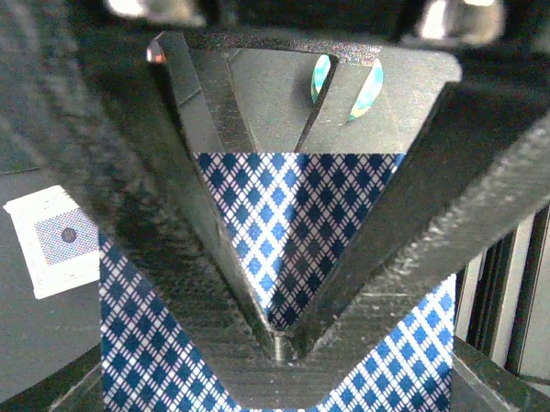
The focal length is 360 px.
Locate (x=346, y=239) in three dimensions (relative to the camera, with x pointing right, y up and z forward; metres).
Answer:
(0.013, -0.006, 0.063)

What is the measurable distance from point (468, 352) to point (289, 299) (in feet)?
0.121

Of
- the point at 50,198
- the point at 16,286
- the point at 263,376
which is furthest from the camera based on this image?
the point at 16,286

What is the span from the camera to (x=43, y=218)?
0.738 ft

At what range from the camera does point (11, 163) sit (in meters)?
0.245

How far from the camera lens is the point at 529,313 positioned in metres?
0.226

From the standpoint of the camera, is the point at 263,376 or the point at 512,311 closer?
the point at 263,376

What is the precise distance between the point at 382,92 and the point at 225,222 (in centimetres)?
20.3

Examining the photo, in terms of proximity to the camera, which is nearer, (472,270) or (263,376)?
(263,376)

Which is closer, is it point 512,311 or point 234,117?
point 234,117

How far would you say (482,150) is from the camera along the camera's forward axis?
1.36 inches

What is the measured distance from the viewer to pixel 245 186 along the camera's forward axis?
0.062 m

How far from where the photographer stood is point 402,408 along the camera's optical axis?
64mm

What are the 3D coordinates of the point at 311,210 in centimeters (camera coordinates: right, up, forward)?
(0.6, -0.1, 6.2)

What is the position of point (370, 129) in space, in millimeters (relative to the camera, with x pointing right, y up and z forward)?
(62, 50, 233)

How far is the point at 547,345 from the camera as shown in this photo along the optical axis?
224 mm

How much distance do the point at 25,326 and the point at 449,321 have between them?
10.97 inches

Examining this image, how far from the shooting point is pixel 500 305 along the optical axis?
0.750 ft

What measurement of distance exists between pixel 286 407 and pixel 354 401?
0.040ft

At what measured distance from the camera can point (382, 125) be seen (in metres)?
0.233

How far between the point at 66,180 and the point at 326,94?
0.303ft

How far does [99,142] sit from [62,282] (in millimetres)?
231

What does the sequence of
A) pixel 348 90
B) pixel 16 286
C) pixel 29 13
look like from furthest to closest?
pixel 16 286, pixel 348 90, pixel 29 13
